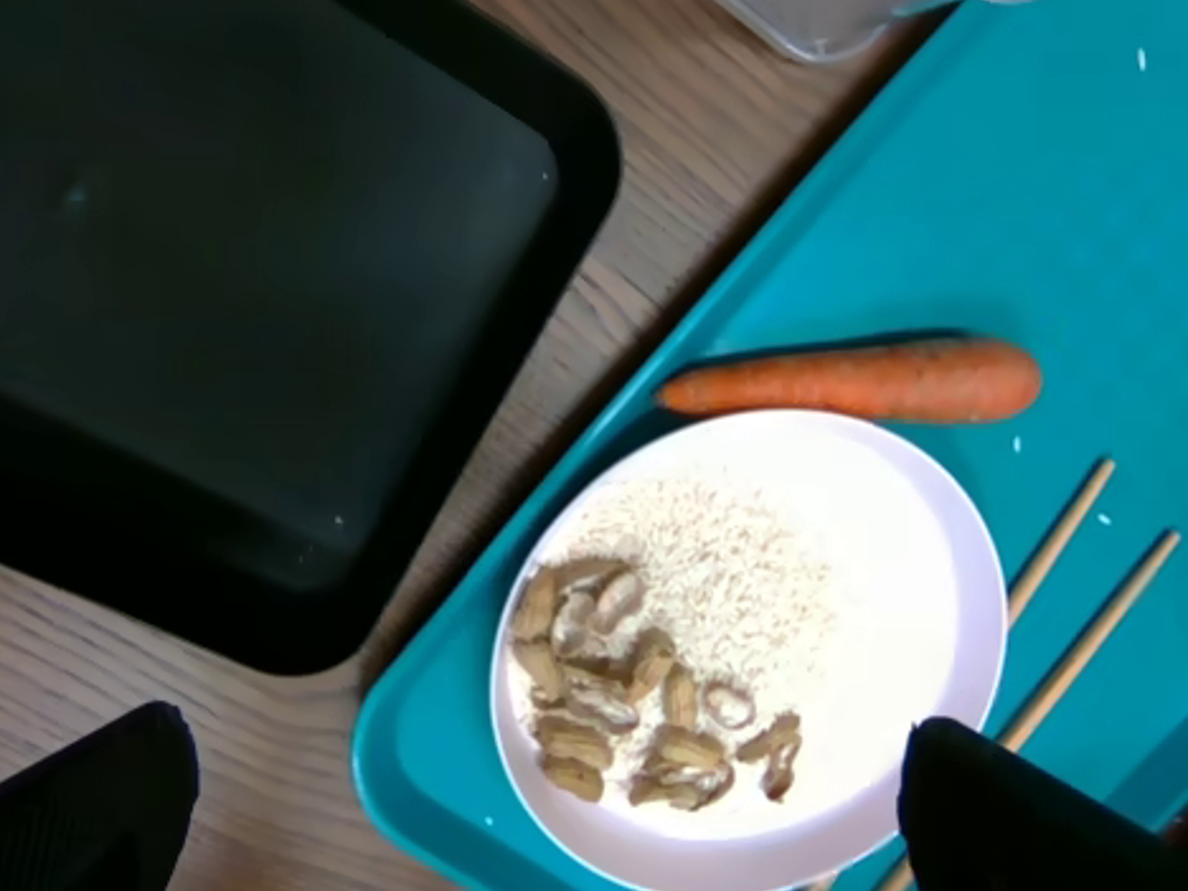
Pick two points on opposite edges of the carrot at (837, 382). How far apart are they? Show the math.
True size: about 12.2 cm
Opposite edges: (668, 382), (1039, 382)
Size in the image = 1039 - 668 = 371 px
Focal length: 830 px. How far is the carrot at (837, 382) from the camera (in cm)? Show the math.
Depth = focal length * true size / size in the image = 830 * 12.2 / 371 = 27.3 cm
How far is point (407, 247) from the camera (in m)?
0.251
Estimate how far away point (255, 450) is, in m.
0.259
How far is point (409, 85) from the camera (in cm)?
24.0
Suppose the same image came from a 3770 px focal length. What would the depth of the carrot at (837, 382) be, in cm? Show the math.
Depth = focal length * true size / size in the image = 3770 * 12.2 / 371 = 124.0 cm
